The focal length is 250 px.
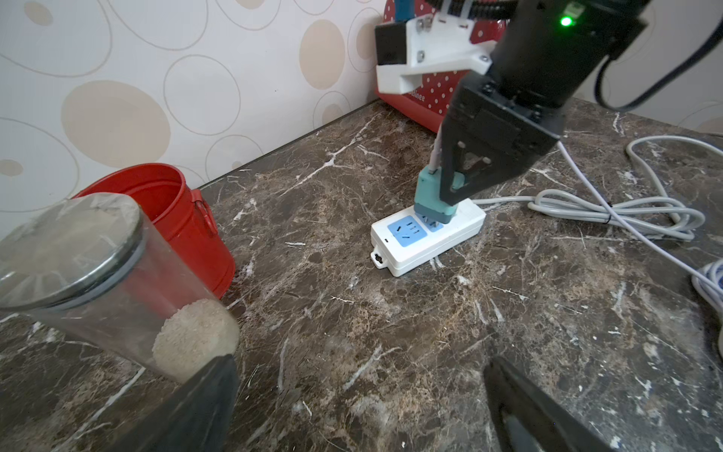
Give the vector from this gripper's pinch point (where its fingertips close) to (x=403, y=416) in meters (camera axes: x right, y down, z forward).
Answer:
(0.036, 0.094, 0.109)

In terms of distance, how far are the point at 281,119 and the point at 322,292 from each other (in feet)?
1.126

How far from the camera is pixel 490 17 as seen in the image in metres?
0.166

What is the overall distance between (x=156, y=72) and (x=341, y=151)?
268 mm

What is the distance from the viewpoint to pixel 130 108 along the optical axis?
0.328 meters

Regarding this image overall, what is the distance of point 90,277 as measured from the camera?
0.120 metres

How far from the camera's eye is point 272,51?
412 millimetres

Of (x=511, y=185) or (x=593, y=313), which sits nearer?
(x=593, y=313)

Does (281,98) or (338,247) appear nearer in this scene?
(338,247)

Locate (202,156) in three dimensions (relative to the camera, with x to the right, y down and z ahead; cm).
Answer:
(-25.7, -10.6, 41.5)

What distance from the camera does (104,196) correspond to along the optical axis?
150 mm

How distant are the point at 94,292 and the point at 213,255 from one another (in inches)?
5.24

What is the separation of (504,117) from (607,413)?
0.235 m

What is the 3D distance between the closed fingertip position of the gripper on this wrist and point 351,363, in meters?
0.151

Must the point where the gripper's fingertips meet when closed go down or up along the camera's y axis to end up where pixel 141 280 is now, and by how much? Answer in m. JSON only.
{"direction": "up", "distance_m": 0.021}

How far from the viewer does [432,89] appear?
0.420 m

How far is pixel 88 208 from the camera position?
143mm

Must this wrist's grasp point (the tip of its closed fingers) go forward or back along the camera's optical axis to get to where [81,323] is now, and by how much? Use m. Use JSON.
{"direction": "forward", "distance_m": 0.036}

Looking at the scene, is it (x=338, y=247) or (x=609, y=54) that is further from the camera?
(x=338, y=247)

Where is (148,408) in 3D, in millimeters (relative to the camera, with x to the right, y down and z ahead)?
(-178, 145, 214)

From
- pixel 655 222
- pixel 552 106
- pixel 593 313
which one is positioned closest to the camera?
pixel 552 106

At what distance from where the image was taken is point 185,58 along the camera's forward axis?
1.123 ft

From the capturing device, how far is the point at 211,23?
34.3 cm

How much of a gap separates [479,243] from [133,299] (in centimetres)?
32.1

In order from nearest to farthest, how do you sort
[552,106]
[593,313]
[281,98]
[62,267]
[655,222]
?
[62,267] < [552,106] < [593,313] < [655,222] < [281,98]

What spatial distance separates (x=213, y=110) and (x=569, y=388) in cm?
53.4

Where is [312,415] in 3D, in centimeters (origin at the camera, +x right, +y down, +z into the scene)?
(-3.8, 14.6, 20.7)
